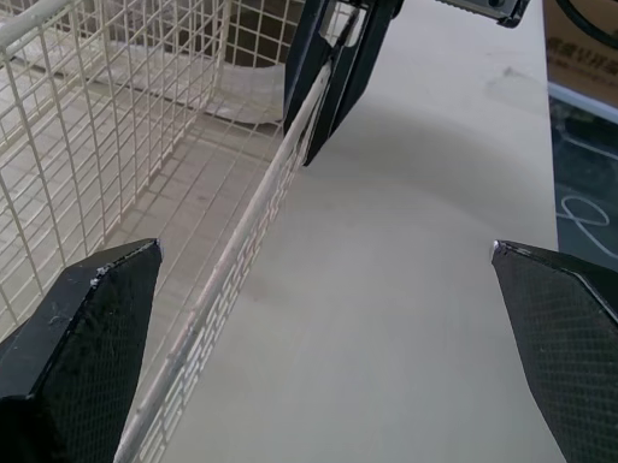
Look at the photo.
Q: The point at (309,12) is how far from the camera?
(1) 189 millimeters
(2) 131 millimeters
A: 1
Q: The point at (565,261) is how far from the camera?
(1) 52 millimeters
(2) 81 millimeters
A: 2
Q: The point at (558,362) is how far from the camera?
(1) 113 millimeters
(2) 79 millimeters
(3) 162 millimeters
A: 2
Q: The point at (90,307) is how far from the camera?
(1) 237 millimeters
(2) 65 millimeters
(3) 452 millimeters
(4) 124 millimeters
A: 2
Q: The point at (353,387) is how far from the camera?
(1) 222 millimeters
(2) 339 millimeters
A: 1
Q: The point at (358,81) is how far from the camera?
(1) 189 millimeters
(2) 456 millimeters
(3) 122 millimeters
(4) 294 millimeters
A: 1
